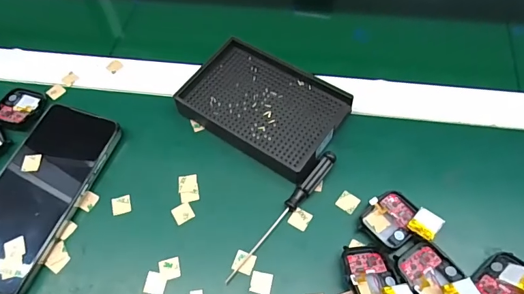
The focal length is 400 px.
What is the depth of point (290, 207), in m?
0.312
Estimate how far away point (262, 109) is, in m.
0.355
